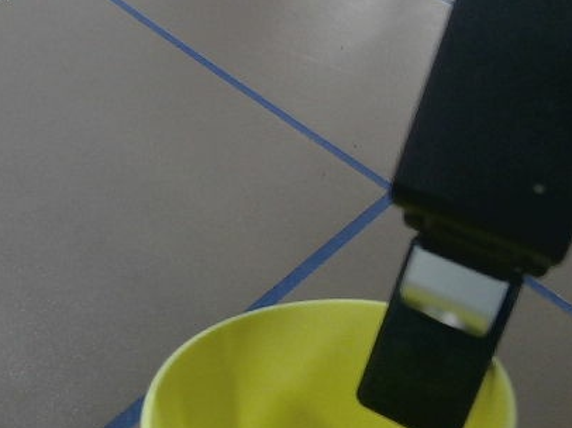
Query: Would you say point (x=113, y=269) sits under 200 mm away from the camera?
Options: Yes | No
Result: No
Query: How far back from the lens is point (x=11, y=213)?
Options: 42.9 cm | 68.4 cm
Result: 42.9 cm
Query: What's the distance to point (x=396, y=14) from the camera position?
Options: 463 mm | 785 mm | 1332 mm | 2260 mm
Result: 785 mm
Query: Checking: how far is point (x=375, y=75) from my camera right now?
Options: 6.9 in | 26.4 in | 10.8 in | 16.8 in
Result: 26.4 in
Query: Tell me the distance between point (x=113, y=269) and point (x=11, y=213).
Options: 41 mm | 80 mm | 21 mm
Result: 80 mm
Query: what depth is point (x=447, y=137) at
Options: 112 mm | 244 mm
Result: 112 mm
